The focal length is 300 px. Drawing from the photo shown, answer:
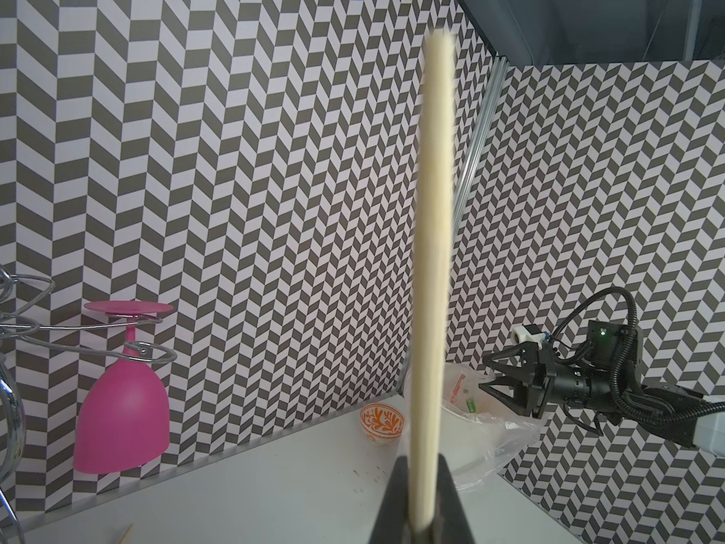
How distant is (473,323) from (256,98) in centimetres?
65.6

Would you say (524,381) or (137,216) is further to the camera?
(137,216)

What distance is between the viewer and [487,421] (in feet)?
1.389

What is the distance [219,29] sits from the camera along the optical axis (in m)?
0.431

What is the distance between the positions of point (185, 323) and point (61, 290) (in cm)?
13.5

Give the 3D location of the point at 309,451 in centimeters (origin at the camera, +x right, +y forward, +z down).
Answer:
(-10.4, 62.5, 34.8)

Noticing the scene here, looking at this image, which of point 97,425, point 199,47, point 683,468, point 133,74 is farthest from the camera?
point 683,468

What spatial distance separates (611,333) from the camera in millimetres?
383

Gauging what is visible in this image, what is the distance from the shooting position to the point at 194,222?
473 mm

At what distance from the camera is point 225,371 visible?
1.853ft

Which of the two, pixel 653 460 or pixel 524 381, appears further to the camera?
pixel 653 460

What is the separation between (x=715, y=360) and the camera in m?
0.451

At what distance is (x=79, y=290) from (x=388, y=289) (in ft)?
1.771

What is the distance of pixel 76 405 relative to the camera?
45.2cm

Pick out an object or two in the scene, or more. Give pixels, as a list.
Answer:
- clear bag [499,423]

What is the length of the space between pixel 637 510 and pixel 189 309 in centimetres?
90.0

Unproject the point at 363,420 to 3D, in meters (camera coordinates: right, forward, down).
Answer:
(0.006, 0.665, 0.312)

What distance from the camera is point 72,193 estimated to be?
0.395m
